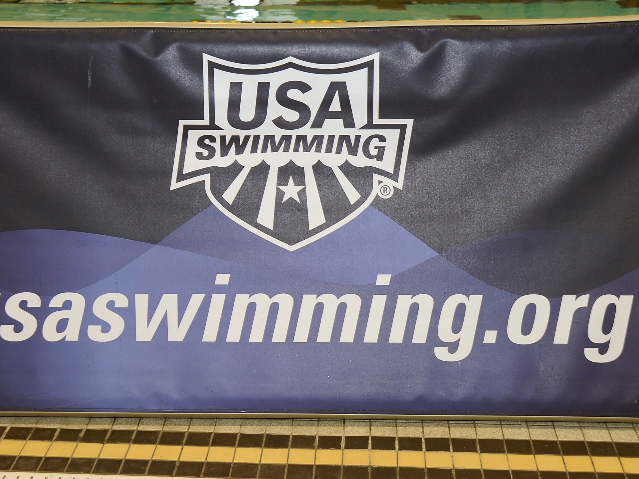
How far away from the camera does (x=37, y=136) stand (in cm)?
211

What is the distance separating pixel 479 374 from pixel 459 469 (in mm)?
353

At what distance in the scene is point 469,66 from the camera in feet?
7.00

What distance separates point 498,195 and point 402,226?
0.35m

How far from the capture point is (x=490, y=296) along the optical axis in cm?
230

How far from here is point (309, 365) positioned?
2.34 metres

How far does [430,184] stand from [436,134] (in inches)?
6.9

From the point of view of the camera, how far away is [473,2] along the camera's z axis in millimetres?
2347

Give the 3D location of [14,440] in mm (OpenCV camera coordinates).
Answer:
(-1148, 757, 2272)

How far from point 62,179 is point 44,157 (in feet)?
0.32

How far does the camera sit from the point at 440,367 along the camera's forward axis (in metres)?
2.35

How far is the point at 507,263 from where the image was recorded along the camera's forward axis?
2274 mm

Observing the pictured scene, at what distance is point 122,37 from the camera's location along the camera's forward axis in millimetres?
2072

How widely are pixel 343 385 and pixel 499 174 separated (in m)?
0.95

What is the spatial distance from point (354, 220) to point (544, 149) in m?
0.69

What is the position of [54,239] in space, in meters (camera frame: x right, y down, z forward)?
(-0.96, 0.00, 2.19)

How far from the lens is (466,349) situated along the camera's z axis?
233cm

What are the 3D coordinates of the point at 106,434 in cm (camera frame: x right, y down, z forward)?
(-81, 74, 232)
